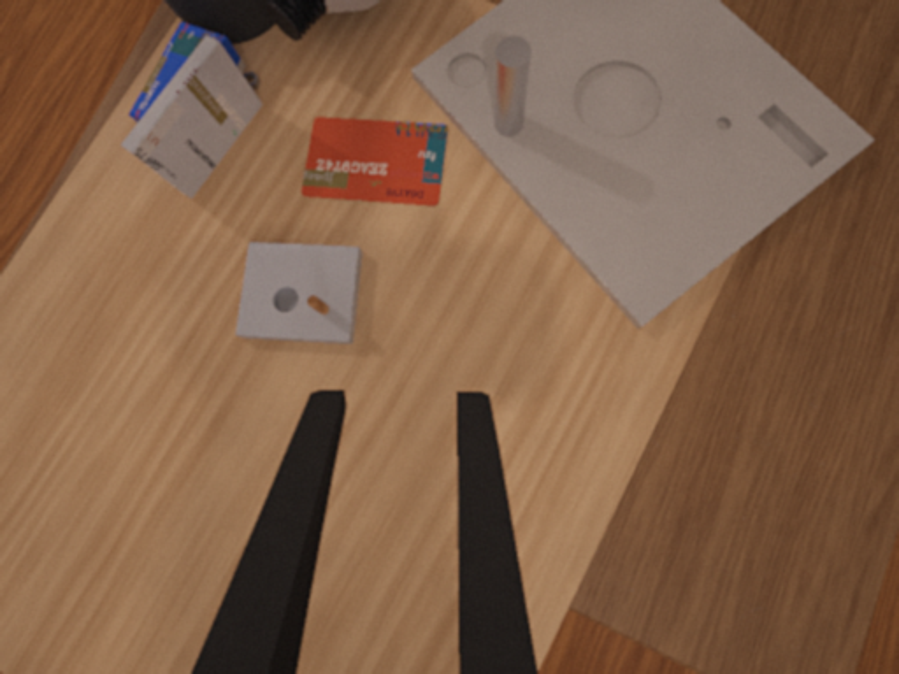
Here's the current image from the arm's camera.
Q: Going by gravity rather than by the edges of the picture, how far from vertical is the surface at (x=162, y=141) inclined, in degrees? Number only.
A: 0
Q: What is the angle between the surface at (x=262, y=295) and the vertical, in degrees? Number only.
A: 90
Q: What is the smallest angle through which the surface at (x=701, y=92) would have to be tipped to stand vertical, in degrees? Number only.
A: 90
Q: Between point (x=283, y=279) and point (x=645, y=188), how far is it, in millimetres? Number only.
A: 213
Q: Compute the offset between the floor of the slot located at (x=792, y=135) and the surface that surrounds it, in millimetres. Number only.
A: 7
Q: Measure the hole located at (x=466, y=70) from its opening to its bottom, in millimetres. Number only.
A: 4
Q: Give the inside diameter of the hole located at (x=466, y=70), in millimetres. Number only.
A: 24
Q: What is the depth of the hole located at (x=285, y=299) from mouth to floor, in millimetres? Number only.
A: 7
